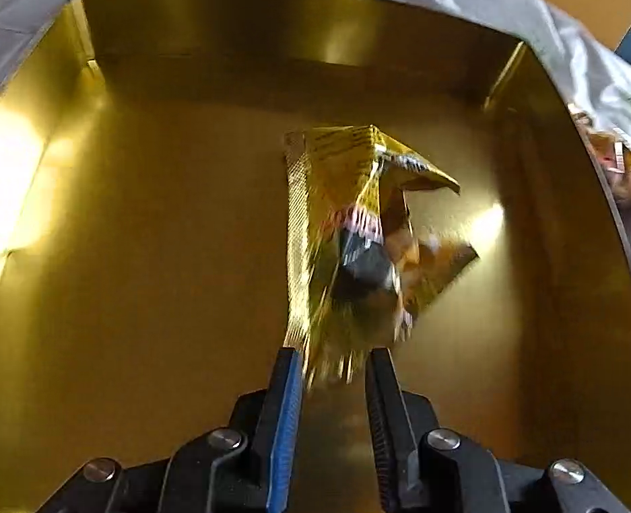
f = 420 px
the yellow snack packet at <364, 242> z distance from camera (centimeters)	14.2
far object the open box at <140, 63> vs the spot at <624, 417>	open box at <140, 63>
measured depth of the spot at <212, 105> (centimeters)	20.8
